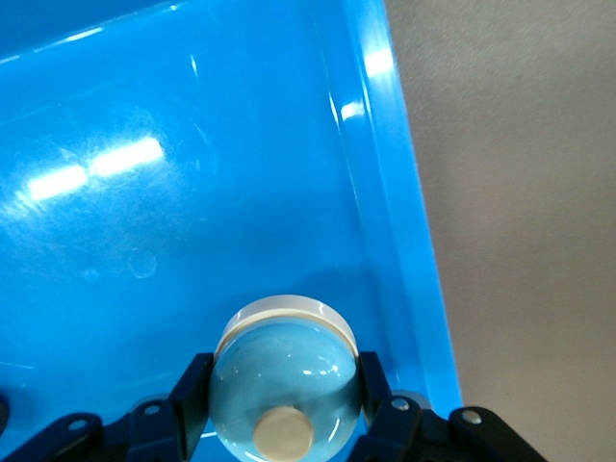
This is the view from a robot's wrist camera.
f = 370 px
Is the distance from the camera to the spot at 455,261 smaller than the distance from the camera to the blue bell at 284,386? no
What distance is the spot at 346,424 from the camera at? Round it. 13 cm
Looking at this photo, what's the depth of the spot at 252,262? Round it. 18 cm
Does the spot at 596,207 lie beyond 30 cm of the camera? no
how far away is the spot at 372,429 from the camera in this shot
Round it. 10 cm
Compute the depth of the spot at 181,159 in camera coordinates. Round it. 17 cm
